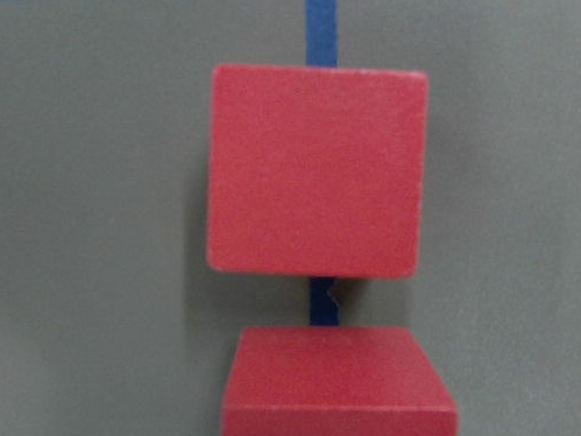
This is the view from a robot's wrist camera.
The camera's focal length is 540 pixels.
more remote of the spot at pixel (14, 378) and the held block near (340, 412): spot at pixel (14, 378)
more remote of the spot at pixel (292, 40) and the spot at pixel (417, 153): spot at pixel (292, 40)
more remote of the spot at pixel (384, 286) and the spot at pixel (310, 133): spot at pixel (384, 286)
more remote of the spot at pixel (239, 368) and the spot at pixel (90, 370): spot at pixel (90, 370)
